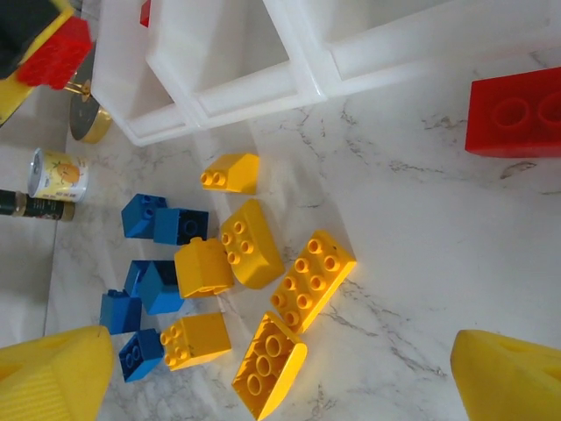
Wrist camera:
To get the red lego at (514, 110) sliding toward the yellow brick at (195, 339), which side of it do I hit, left or right, camera view?
right
Which half of the photo would you search to find the yellow brick at (195, 339), right or left?
left
Treating the picture as a map oriented with south at the top, which is further south: the red lego at (514, 110) or the yellow lego at (275, 355)?
the red lego
In the camera image, is it false that the yellow lego at (275, 355) isn't on the red lego at (514, 110)'s left?
yes
Were the photo printed and hung upside down on a wall, which of the red lego at (514, 110) or the yellow brick at (195, 339) would be seen nearer the ceiling?
the yellow brick
